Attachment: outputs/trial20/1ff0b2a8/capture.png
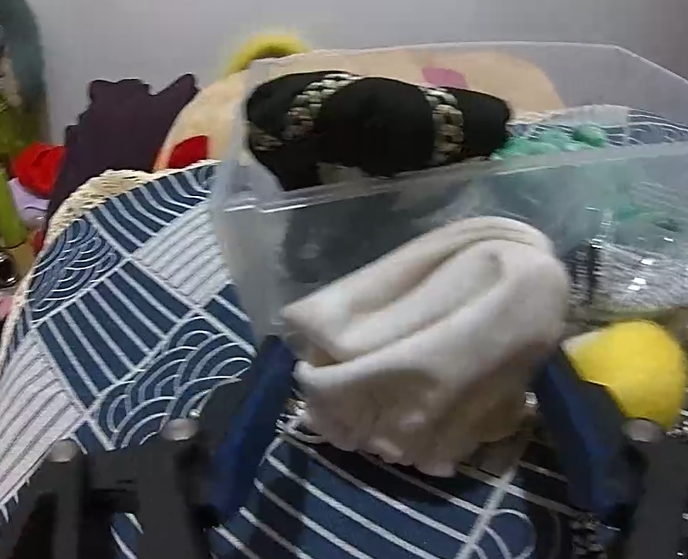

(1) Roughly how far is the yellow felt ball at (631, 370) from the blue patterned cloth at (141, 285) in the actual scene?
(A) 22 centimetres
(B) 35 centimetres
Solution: (A)
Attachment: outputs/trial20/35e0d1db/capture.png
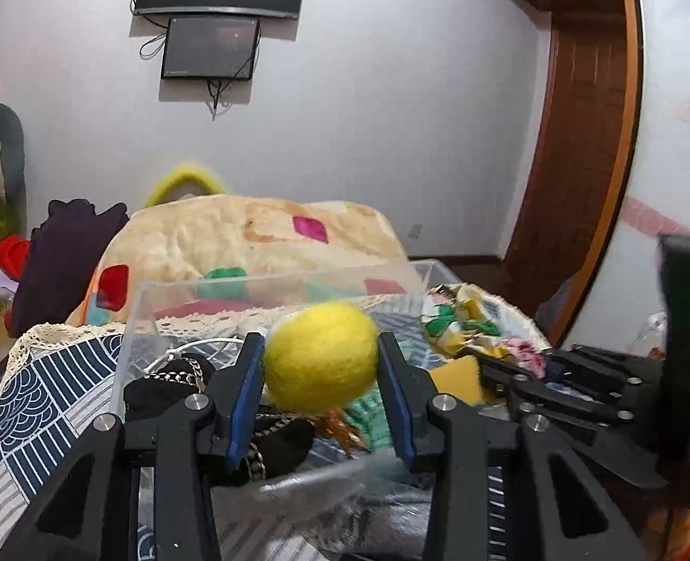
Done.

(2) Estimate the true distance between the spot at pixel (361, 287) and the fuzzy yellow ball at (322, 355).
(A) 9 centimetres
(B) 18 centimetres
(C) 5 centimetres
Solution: (B)
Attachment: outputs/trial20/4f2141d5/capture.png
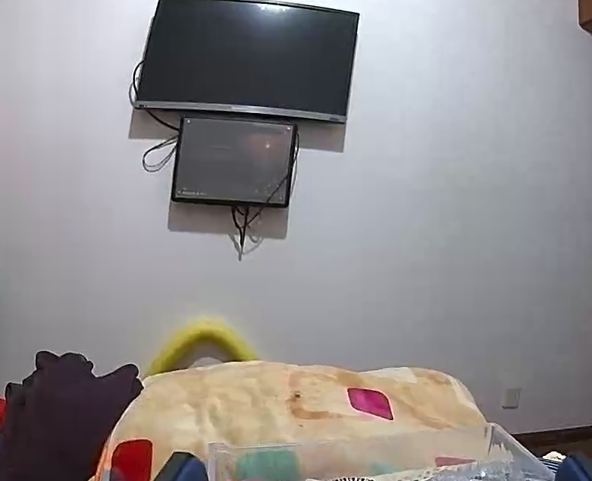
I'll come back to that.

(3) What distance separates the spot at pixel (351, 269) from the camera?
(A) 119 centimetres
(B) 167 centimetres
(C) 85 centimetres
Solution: (B)
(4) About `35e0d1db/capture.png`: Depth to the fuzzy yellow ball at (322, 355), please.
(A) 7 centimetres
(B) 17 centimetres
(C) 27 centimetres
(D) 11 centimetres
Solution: (D)
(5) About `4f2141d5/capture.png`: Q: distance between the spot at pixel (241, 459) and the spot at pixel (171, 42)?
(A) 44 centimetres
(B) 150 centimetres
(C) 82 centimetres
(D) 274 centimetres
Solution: (B)
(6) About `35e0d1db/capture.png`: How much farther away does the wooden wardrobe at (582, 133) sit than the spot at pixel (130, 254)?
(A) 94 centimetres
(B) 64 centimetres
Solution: (A)
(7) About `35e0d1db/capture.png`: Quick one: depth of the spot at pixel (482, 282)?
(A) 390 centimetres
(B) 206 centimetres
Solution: (B)
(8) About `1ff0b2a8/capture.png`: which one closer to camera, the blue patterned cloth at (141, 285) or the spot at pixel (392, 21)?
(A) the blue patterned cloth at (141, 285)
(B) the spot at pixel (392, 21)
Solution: (A)
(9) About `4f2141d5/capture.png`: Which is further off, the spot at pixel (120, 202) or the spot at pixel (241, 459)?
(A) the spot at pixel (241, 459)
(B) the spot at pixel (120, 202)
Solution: (B)
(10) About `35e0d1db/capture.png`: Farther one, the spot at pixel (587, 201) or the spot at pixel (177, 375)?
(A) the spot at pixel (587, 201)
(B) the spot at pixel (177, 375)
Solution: (A)
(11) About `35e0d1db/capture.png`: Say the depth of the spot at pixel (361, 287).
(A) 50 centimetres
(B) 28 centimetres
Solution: (B)
